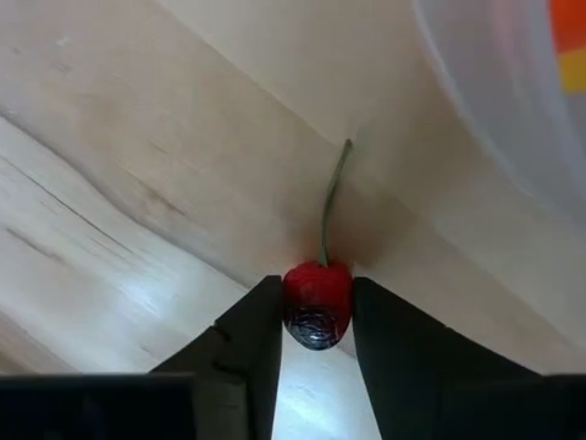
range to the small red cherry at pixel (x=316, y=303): 0.098 m
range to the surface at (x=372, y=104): 0.091 m
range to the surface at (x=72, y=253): 0.132 m
